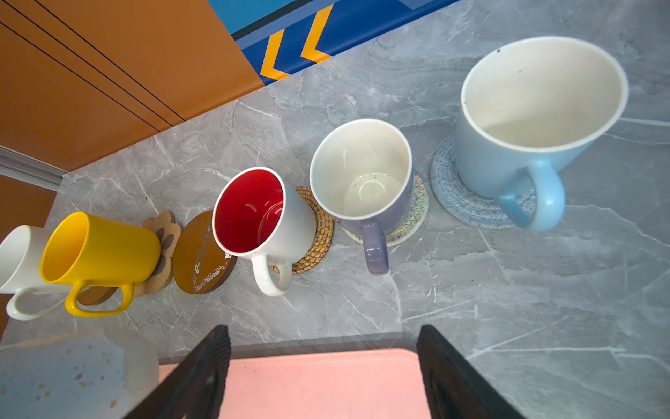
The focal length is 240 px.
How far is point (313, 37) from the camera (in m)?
0.390
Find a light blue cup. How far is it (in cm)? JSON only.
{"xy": [545, 92], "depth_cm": 17.8}
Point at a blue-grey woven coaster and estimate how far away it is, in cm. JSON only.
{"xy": [473, 208], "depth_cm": 23.3}
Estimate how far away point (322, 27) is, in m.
0.379
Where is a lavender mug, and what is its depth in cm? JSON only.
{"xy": [361, 162], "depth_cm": 25.3}
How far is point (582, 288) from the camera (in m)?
0.191
